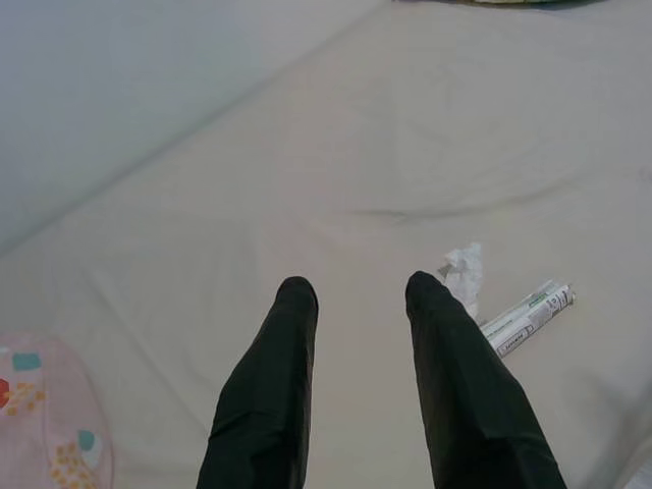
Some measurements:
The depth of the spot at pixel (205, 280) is 23 in.
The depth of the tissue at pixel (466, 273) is 18 in.
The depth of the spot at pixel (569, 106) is 24 in.
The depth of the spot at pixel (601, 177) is 20 in.
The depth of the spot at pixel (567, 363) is 15 in.
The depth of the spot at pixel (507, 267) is 18 in.
